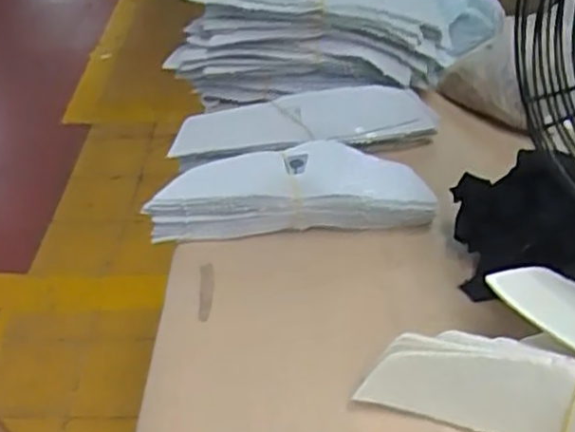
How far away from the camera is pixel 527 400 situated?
367 millimetres

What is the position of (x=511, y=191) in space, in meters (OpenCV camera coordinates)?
(0.153, -0.016, 0.485)

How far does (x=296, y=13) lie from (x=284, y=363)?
0.311 m

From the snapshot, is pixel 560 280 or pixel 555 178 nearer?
pixel 560 280

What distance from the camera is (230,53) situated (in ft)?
2.081

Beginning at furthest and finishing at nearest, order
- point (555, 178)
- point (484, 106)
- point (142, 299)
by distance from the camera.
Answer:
point (142, 299)
point (484, 106)
point (555, 178)

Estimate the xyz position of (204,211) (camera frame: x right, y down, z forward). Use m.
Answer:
(-0.060, -0.003, 0.507)

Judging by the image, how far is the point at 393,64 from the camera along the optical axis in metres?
0.625

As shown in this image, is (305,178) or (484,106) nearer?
(305,178)

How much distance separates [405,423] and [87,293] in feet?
4.113

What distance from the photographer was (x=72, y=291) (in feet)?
5.057

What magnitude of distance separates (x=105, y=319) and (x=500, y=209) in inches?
45.78

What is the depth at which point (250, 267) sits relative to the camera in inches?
19.84

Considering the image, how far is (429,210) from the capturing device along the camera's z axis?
512 mm

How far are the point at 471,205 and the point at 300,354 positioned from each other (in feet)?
0.536

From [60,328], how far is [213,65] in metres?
1.003

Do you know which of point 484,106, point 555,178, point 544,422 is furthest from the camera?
point 484,106

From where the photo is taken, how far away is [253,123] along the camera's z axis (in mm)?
590

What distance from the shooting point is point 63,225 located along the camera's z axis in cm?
177.1

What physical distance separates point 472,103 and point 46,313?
3.777 feet

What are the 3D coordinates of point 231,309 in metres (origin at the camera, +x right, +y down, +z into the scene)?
(-0.038, 0.064, 0.468)

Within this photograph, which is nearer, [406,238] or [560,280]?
[560,280]

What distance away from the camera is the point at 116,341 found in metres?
1.446
